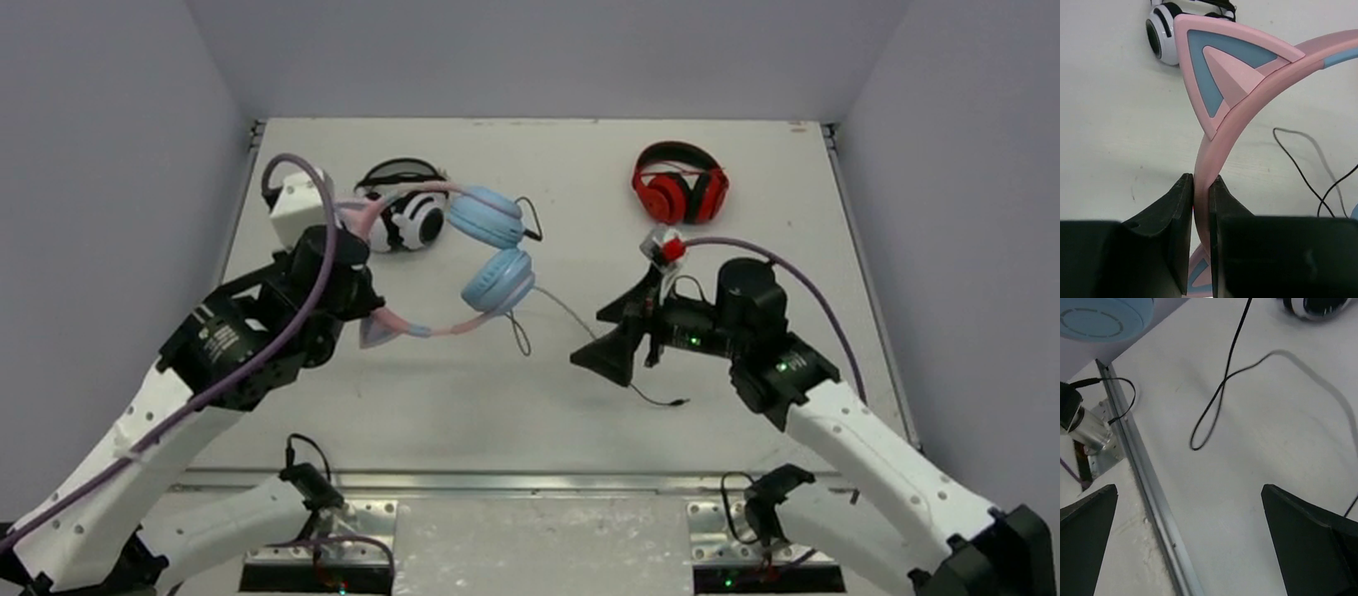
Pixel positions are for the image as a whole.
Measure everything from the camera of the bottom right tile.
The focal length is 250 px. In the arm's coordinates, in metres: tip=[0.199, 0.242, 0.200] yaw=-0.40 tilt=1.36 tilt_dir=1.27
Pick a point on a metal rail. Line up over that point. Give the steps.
Metal rail: pixel (1145, 503)
Spot straight below the gripper: (1261, 536)
Gap right in the picture ≈ -0.187 m
Gap up in the picture ≈ 0.070 m
Picture right, in the arm's axes = (cos(yaw), sin(yaw)) = (cos(-0.40), sin(-0.40)) = (0.921, -0.389)
Picture up, in the arm's axes = (-sin(yaw), cos(yaw)) = (0.389, 0.921)
Move = gap right × picture right + gap up × picture up = -0.187 × (0.921, -0.389) + 0.070 × (0.389, 0.921) = (-0.145, 0.137) m
Goal = tip + move = (0.199, 0.242) + (-0.145, 0.137) = (0.054, 0.379) m
Distance to move = √((-0.145)² + 0.137²) = 0.199 m
Lined up before the move (within 0.02 m)? 0.199 ≥ 0.02, so no
